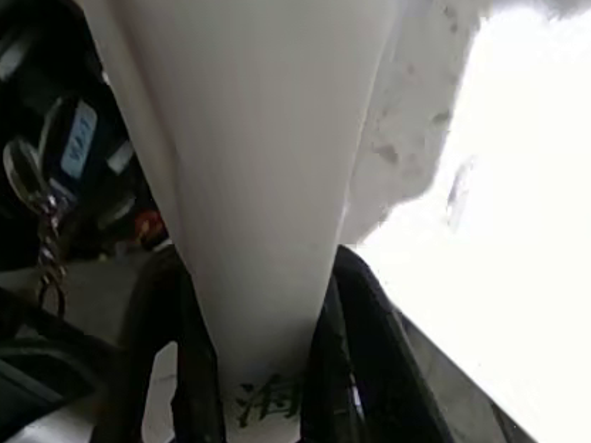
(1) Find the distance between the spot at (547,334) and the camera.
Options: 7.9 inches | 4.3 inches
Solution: 7.9 inches
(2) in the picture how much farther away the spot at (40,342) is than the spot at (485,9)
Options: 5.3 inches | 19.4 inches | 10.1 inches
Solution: 5.3 inches
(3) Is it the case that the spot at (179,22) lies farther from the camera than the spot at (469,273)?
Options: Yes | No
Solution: No
